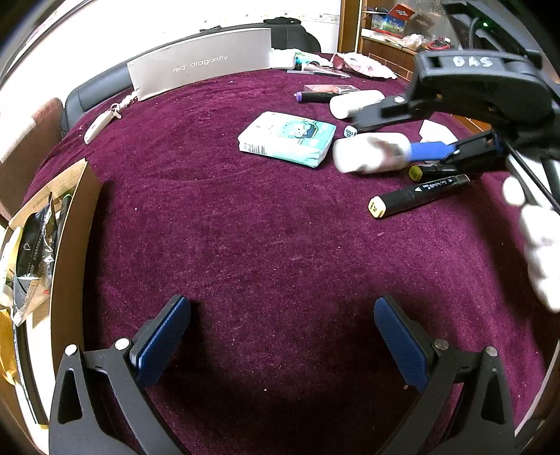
Operator: camera to the surface at 209,408 distance pls
Use inches. Round it. Number only.
Robot: 3
Operator: Please verify whether the lens is less than 2.4 inches from the surface at 343,388. Reply YES or NO.
Robot: NO
Operator: please estimate depth for the surface at 291,152
Use inches. Round it. Number only.
Robot: 6
Operator: Is the surface at 234,275 less than 3 inches away from where the picture was taken? Reply YES or NO.
Robot: NO
